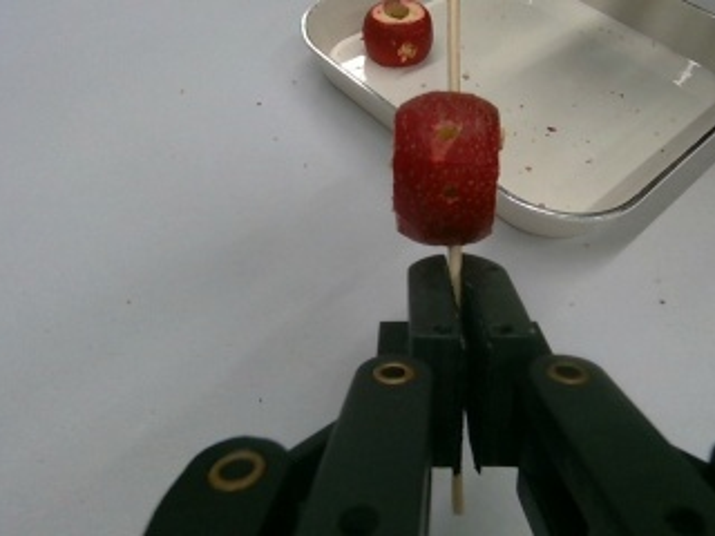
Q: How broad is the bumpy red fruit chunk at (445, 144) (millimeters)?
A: Close to 17 millimeters.
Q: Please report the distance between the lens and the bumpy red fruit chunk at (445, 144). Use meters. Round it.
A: I'd estimate 0.07 meters.
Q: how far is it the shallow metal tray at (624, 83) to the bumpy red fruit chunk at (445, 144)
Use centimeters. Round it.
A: Around 17 centimeters.
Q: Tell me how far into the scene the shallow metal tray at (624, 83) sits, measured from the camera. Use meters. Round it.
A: Approximately 0.20 meters.
